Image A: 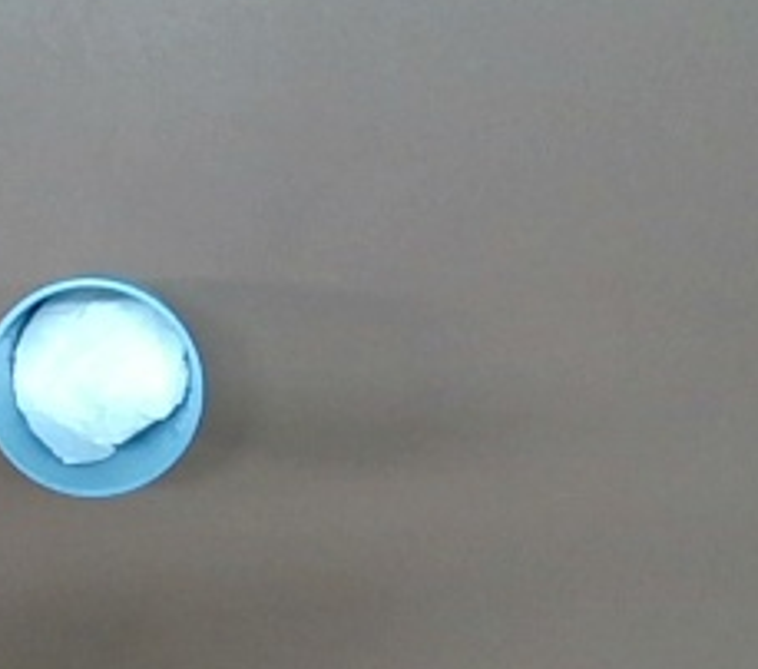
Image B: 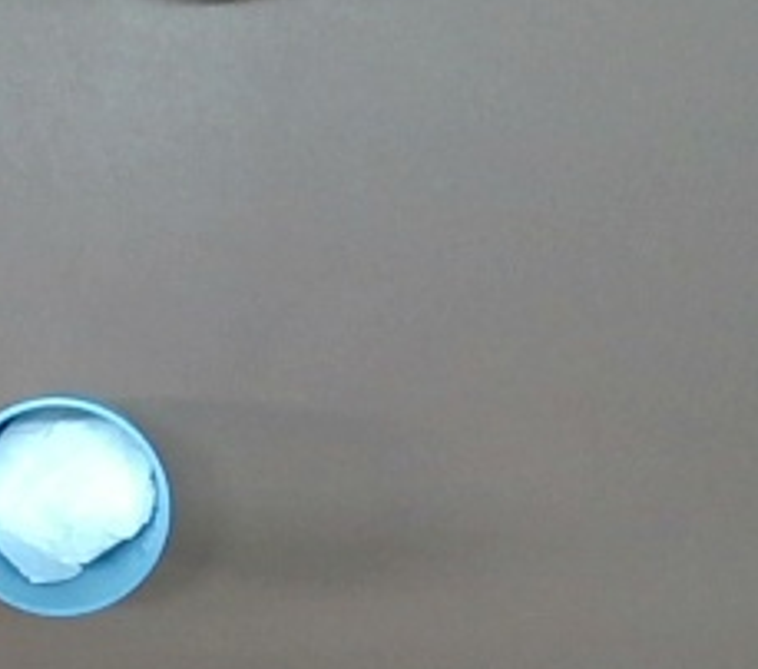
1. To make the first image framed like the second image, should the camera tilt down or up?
Up.
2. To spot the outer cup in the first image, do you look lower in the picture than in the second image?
No.
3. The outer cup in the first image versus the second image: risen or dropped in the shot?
Risen.
